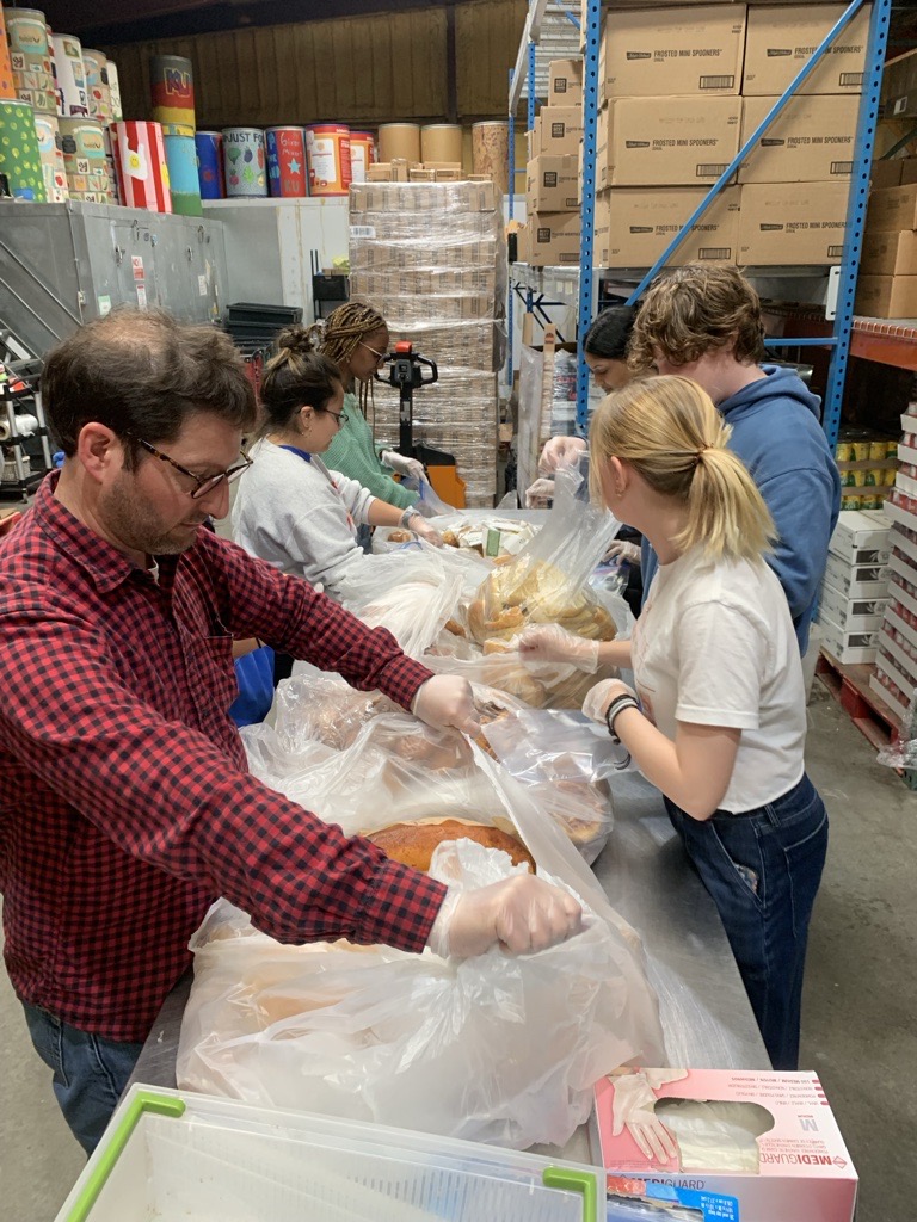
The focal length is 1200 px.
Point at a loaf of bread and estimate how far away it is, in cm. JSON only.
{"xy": [441, 831], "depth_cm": 155.9}
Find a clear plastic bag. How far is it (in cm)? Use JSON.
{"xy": [429, 1012], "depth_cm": 122.8}
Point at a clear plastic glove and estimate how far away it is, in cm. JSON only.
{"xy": [505, 918], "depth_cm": 116.7}
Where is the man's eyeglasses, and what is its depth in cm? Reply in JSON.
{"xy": [199, 479], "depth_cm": 134.3}
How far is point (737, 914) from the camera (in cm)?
165.1
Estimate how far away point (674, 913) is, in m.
1.630
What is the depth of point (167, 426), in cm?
129.9
